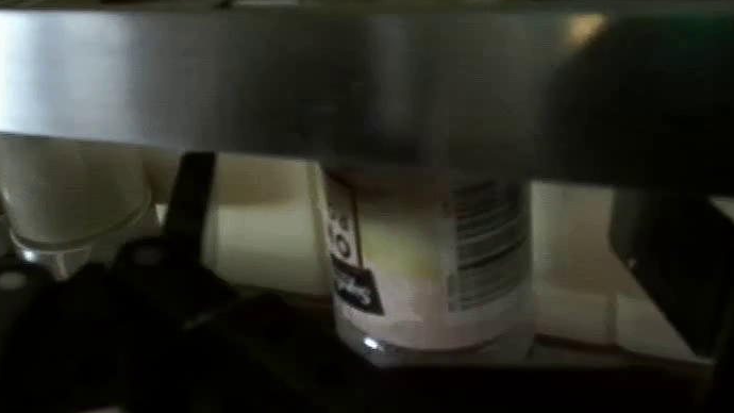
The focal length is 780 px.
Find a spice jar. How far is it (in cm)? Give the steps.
Position in the image: (426, 262)
Opposite edges: (329, 266), (531, 259)
Span in the image = √((531 − 329)² + (266 − 259)²) = 202 px
True span ≈ 4.1 cm
Distance from the camera = focal length × true span / span in the image = 780 × 4.1 / 202 = 15.8 cm
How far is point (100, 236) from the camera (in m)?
0.229
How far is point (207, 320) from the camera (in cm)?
9.3
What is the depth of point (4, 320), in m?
0.099
